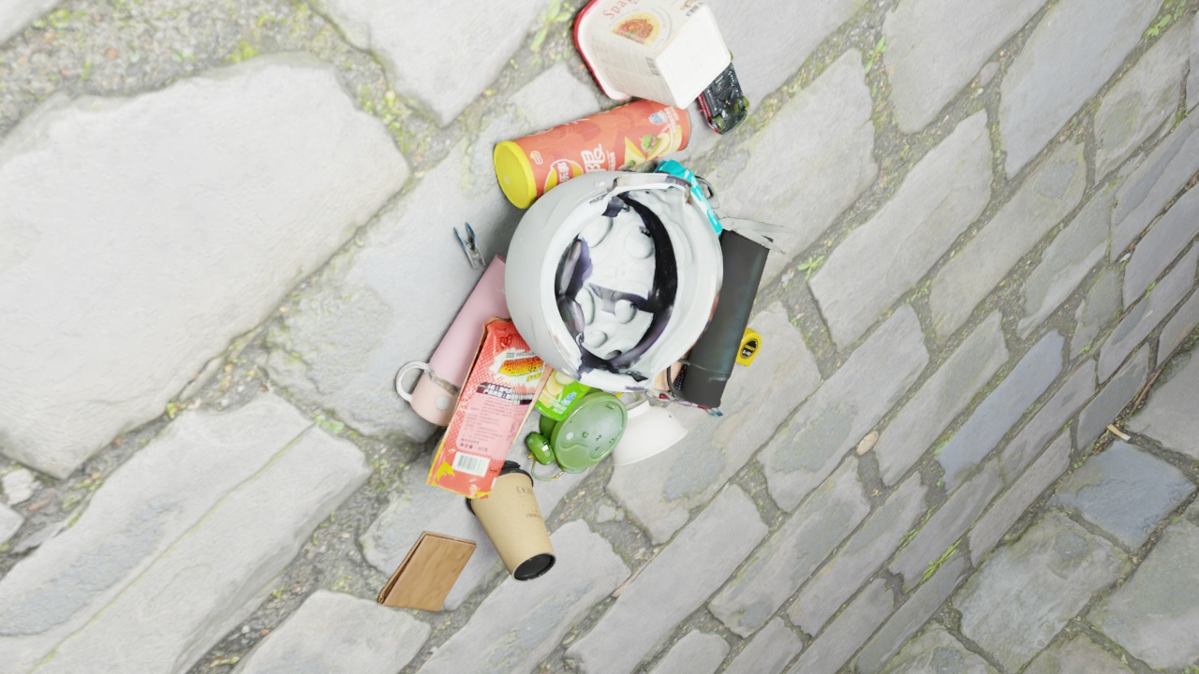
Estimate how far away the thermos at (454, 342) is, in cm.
96.3
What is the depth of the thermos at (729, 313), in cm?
116.7
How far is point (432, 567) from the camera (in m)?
1.14
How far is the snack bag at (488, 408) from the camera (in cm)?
94.9
